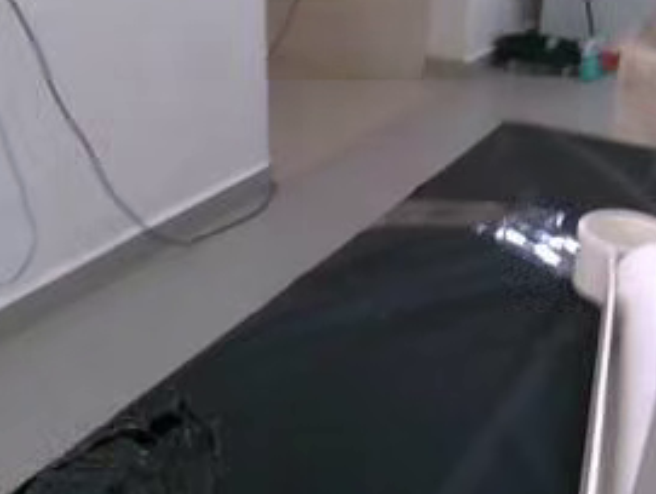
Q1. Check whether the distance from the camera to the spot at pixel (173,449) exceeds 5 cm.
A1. Yes.

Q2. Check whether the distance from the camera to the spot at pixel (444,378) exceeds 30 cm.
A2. Yes.

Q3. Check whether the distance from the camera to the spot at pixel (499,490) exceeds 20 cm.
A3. Yes.

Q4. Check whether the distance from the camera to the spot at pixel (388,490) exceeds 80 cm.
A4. No.

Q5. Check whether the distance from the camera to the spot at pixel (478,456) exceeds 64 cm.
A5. No.

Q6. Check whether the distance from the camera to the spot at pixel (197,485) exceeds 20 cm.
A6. No.

